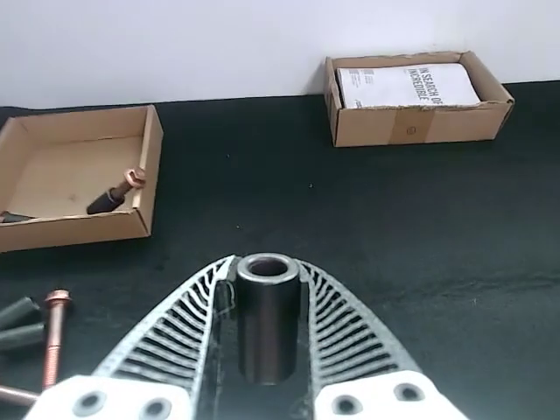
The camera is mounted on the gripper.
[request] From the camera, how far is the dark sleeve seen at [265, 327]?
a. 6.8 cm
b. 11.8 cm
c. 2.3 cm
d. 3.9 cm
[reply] b
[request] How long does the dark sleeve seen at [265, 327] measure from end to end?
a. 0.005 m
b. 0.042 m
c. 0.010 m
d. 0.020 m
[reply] b
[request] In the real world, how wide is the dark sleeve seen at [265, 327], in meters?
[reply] 0.019 m
